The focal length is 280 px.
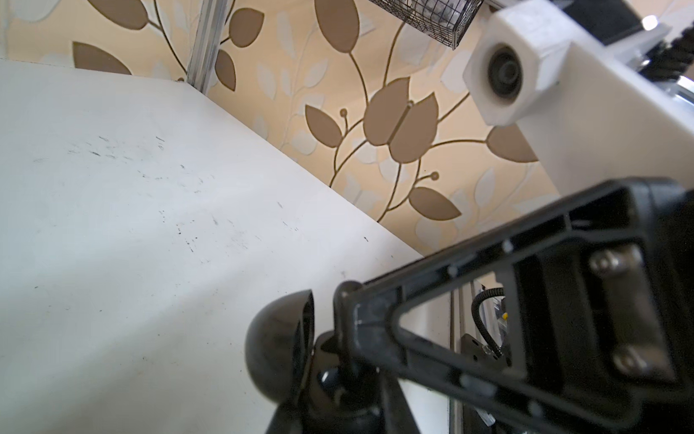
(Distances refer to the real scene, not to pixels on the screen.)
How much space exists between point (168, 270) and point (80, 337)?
0.261 ft

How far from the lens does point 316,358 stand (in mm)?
84

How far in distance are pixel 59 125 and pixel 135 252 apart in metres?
0.21

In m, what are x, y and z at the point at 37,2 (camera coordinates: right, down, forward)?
(-0.442, -0.285, 0.404)

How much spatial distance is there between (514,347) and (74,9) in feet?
2.24

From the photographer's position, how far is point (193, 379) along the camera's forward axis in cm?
20.3

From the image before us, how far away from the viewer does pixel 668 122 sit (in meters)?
0.08

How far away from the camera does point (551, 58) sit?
0.10 m

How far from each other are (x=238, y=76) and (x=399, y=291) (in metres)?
0.73

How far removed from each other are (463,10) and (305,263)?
36.6cm

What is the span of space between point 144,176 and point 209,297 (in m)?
0.18

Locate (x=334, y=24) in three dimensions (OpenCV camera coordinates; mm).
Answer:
(-25, -359, 572)

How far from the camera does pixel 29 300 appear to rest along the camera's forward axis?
191 mm

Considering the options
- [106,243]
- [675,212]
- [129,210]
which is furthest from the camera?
[129,210]

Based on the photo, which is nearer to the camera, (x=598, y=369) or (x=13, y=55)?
(x=598, y=369)

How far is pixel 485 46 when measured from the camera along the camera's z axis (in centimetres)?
11.1

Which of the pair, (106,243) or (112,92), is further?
(112,92)

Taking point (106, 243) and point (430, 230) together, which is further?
point (430, 230)

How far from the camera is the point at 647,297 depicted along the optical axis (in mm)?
64

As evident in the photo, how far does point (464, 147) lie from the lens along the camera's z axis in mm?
551

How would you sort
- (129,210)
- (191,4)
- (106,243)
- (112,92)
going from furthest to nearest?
(191,4), (112,92), (129,210), (106,243)

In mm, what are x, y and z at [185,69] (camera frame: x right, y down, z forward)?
(-375, -318, 657)

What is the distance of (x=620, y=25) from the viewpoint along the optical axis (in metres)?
0.10
